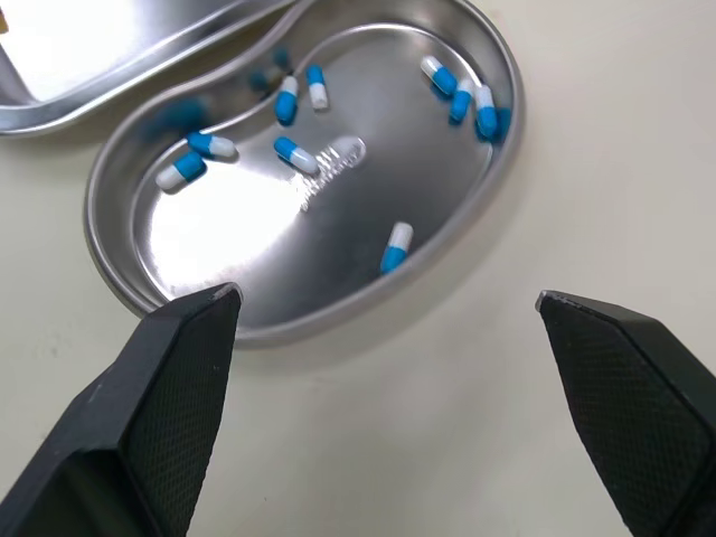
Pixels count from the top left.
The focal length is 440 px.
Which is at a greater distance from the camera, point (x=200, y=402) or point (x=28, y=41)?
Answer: Comparing point (x=28, y=41) and point (x=200, y=402), the more distant object is point (x=28, y=41).
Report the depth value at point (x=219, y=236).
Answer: Seen from the camera, point (x=219, y=236) lies at a depth of 17.7 cm.
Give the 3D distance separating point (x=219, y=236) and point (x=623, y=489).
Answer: Measured point to point, point (x=219, y=236) and point (x=623, y=489) are 15.4 cm apart.
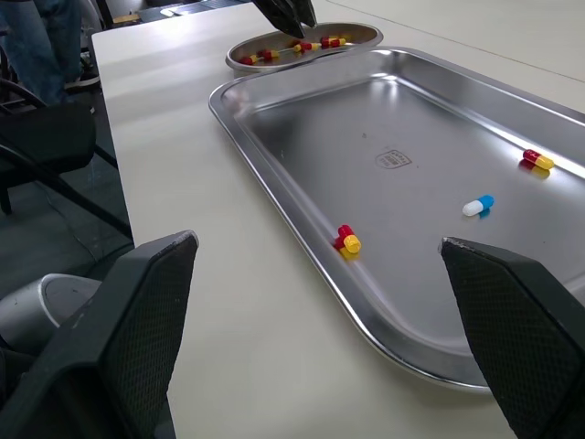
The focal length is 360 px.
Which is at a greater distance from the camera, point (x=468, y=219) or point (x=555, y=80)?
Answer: Comparing point (x=555, y=80) and point (x=468, y=219), the more distant object is point (x=555, y=80).
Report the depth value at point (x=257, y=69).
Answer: Seen from the camera, point (x=257, y=69) lies at a depth of 34.9 cm.
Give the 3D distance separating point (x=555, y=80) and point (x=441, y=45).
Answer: Measured point to point, point (x=555, y=80) and point (x=441, y=45) are 14.2 cm apart.
